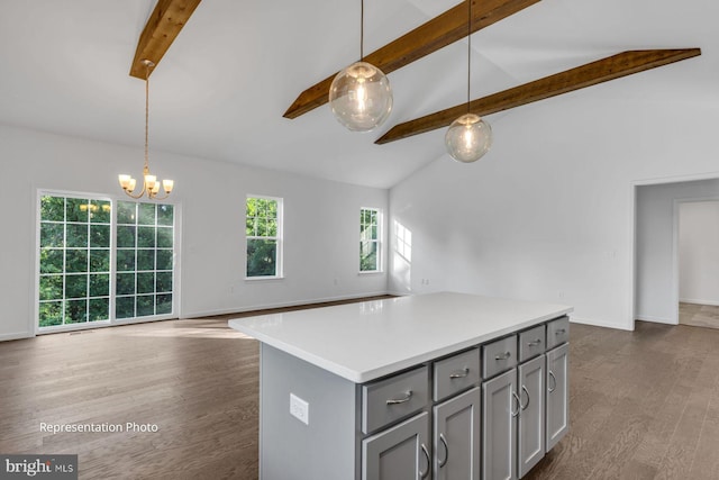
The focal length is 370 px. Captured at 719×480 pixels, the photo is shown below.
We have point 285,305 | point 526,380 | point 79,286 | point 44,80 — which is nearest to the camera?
point 526,380

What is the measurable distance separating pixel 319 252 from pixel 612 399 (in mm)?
5439

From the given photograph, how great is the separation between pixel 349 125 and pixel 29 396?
10.8 feet

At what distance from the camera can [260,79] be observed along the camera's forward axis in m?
4.43

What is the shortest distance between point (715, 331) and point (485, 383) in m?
5.93

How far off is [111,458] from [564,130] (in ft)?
22.6

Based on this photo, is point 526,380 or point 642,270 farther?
point 642,270

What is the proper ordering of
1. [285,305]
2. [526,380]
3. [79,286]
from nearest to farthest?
[526,380], [79,286], [285,305]

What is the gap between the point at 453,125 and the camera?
268cm

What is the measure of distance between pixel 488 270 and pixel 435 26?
4.77 m

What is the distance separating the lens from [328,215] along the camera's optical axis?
25.0 feet

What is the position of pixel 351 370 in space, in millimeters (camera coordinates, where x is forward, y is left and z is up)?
(1125, 26, -400)

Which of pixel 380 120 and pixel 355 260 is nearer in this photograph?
pixel 380 120

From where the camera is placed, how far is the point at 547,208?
623cm

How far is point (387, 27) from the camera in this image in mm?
4004

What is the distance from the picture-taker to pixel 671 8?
9.09 feet

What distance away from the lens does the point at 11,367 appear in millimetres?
3555

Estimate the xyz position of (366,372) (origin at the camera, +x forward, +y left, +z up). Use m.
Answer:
(1.12, -0.02, -0.40)

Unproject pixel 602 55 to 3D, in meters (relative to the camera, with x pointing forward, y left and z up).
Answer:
(4.08, -2.71, 2.05)

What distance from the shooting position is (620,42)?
3.61 meters

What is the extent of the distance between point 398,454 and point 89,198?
5.62m

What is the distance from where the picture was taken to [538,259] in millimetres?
6348
